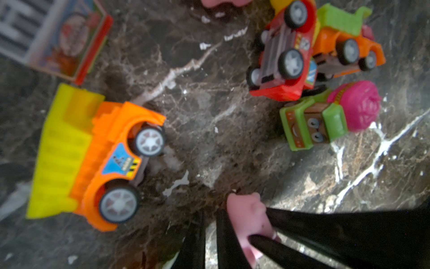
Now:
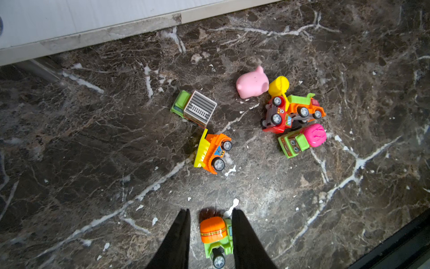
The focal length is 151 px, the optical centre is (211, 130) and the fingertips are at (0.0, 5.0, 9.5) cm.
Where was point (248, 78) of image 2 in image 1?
out of view
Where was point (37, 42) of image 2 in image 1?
out of view
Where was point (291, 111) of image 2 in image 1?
[319, 48]
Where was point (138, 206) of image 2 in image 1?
out of view
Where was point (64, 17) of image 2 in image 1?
out of view
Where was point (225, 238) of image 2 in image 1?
out of view
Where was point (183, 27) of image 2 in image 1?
out of view
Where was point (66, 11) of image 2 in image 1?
out of view
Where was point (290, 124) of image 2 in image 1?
[312, 80]
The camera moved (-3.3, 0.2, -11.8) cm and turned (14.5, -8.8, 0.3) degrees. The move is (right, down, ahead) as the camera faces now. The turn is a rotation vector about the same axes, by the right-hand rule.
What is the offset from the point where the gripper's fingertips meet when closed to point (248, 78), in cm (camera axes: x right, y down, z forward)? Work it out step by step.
In image 1: out of view, so can't triangulate
Depth by eye ≈ 19.3 cm
Right of the camera ≈ 4.8 cm
Down from the camera ≈ -6.3 cm
Offset = (right, down, depth) − fingertips = (4.8, -6.3, 19.3) − (0.0, 5.0, 9.5) = (4.8, -11.3, 9.8) cm
If I closed now, would that point be between the fingertips? no
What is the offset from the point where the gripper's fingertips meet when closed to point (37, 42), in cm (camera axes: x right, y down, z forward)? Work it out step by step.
In image 1: out of view, so can't triangulate
Depth by eye ≈ 12.0 cm
Right of the camera ≈ -13.9 cm
Down from the camera ≈ -6.6 cm
Offset = (right, down, depth) − fingertips = (-13.9, -6.6, 12.0) − (0.0, 5.0, 9.5) = (-13.9, -11.6, 2.5) cm
If I closed now, would that point be between the fingertips? no
